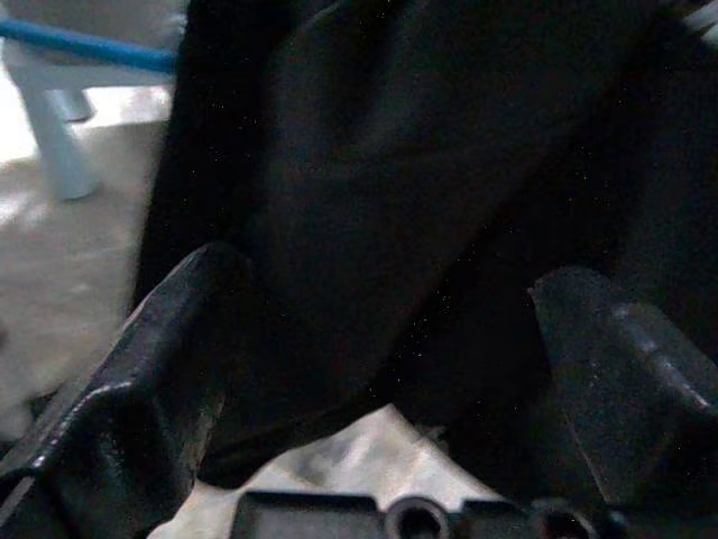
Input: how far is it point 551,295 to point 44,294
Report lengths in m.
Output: 0.957m
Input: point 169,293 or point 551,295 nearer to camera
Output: Point 169,293
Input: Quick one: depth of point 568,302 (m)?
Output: 0.089m
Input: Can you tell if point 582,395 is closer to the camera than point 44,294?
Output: Yes
